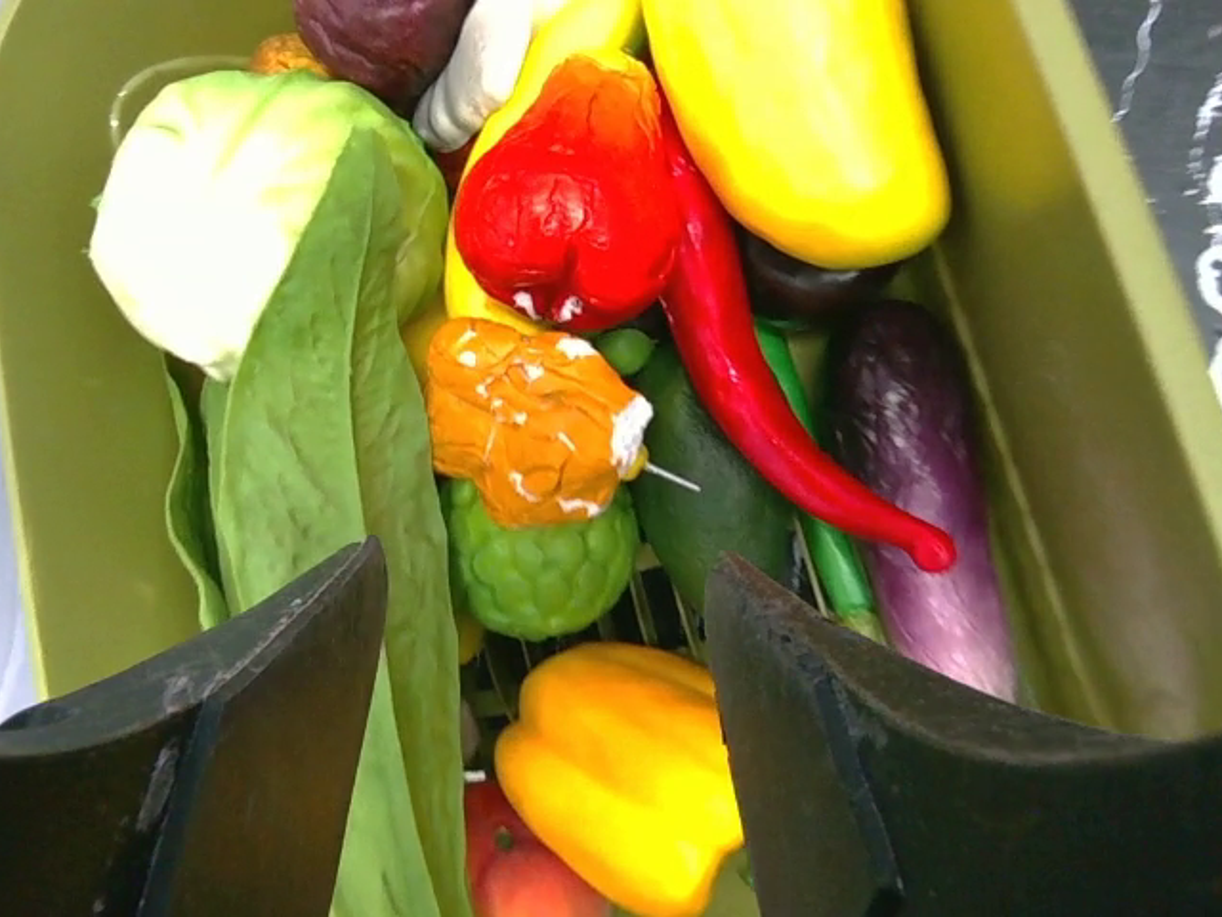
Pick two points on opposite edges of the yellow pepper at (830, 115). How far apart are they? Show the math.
Real span ~ 5.7 cm
Opposite edges: (689, 150), (921, 94)
Span in the image = sqrt((921 - 689)**2 + (150 - 94)**2) = 239 px
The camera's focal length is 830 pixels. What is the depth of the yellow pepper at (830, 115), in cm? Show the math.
Distance from the camera = focal length * real span / span in the image = 830 * 5.7 / 239 = 19.8 cm
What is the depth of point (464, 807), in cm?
26.8
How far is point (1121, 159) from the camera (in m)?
0.14
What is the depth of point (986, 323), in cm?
22.7
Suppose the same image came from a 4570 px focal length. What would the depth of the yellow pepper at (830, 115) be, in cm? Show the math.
Distance from the camera = focal length * real span / span in the image = 4570 * 5.7 / 239 = 109.0 cm
